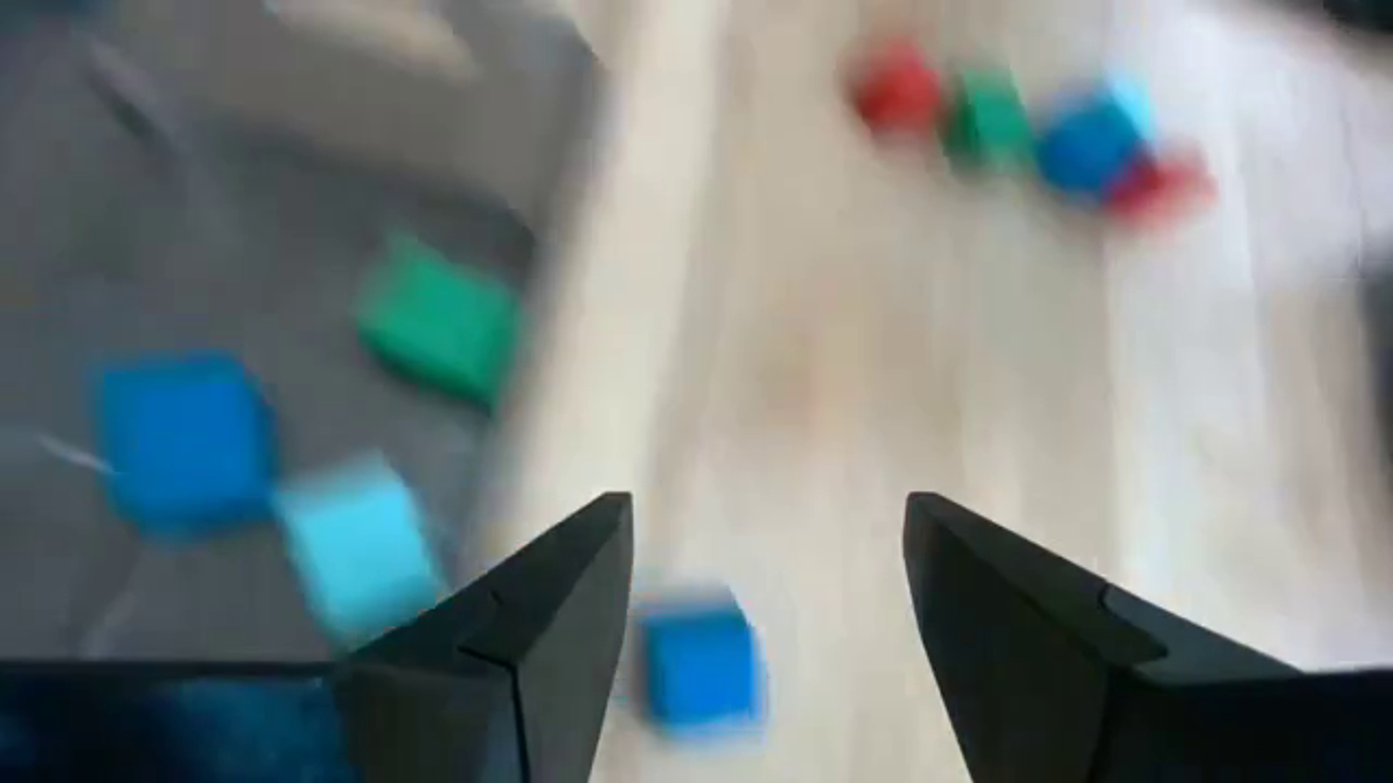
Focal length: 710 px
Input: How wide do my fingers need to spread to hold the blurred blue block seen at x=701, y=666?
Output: approximately 3.7cm
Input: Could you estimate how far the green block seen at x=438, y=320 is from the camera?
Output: approximately 21.0cm
